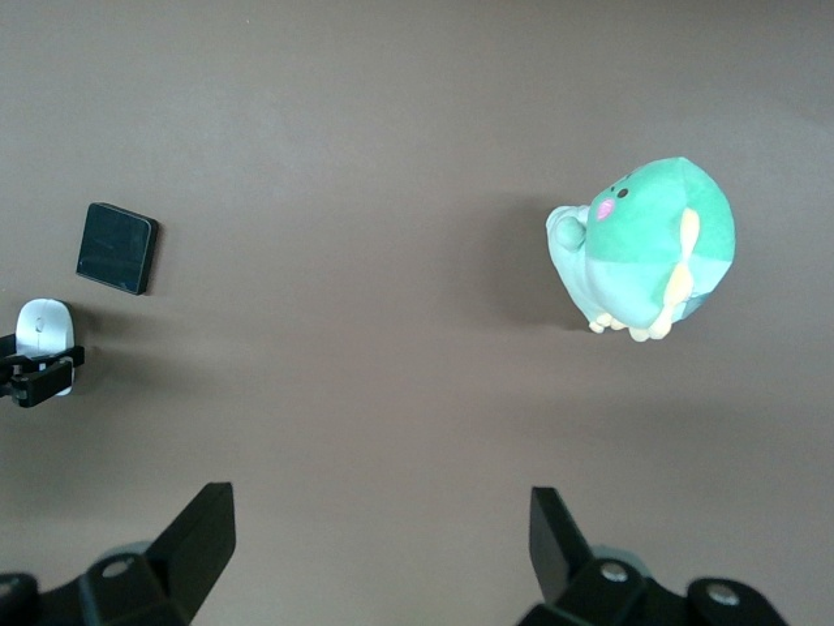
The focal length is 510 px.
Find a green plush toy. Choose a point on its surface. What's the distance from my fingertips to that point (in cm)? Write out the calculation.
Where the fingertips would meet: at (387, 498), depth ≈ 16.4 cm
Green plush toy: at (641, 254), depth ≈ 35.4 cm
Ahead = object depth - fingertip depth = 35.4 - 16.4 = 19.0 cm
Right of the fingertips ≈ 16.7 cm
Down from the fingertips ≈ -10.2 cm
Straight-line distance = √(ahead² + right² + down²) = √(19.0² + 16.7² + (-10.2)²) = 27.3 cm
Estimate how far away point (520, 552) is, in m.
0.588
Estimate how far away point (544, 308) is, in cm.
53.8
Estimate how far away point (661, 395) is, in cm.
54.6
